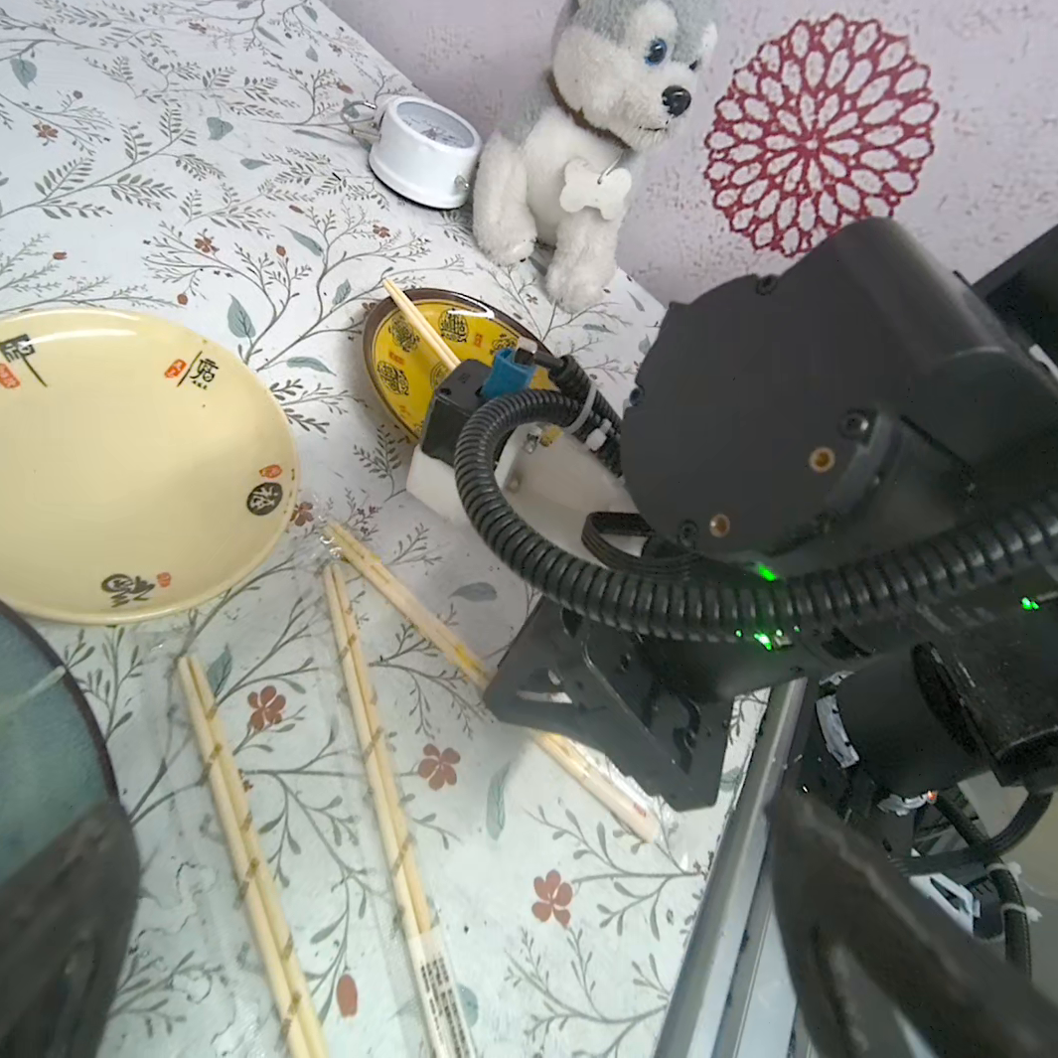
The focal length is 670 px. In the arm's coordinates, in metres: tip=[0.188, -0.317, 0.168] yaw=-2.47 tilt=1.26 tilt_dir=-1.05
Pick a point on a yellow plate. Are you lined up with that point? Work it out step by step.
Yellow plate: at (90, 459)
Spot straight below the gripper: (244, 989)
Gap right in the image ≈ -0.101 m
Gap up in the image ≈ 0.161 m
Image right, in the arm's axes = (cos(yaw), sin(yaw)) = (cos(-2.47), sin(-2.47)) = (-0.783, -0.622)
Image up, in the arm's axes = (-sin(yaw), cos(yaw)) = (0.622, -0.783)
Move = gap right × image right + gap up × image up = -0.101 × (-0.783, -0.622) + 0.161 × (0.622, -0.783) = (0.179, -0.063) m
Target = tip + move = (0.188, -0.317) + (0.179, -0.063) = (0.367, -0.380) m
Distance to move = √(0.179² + (-0.063)²) = 0.190 m
Lined up (within 0.02 m)? 0.190 ≥ 0.02, so no
